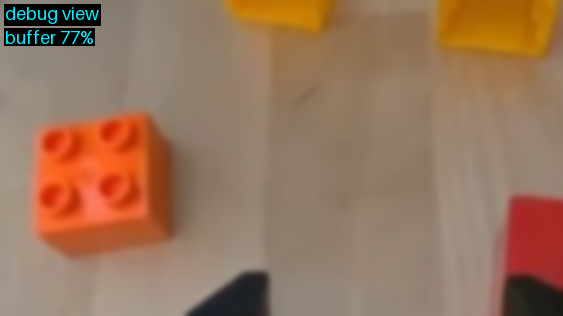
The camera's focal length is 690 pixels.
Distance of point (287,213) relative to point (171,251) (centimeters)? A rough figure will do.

Roughly 3 centimeters.

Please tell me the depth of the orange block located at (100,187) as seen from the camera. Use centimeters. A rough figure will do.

Roughly 18 centimeters.

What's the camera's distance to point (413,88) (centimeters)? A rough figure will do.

Roughly 20 centimeters.

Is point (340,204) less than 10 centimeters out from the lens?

No.

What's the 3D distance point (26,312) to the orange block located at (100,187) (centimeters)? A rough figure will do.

Roughly 4 centimeters.

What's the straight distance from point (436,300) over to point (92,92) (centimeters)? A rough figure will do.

Roughly 12 centimeters.

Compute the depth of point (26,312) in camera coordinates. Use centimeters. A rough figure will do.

Roughly 19 centimeters.

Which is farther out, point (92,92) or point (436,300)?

Point (92,92).

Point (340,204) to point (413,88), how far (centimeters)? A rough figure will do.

Roughly 4 centimeters.

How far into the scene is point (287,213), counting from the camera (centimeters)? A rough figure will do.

Roughly 19 centimeters.

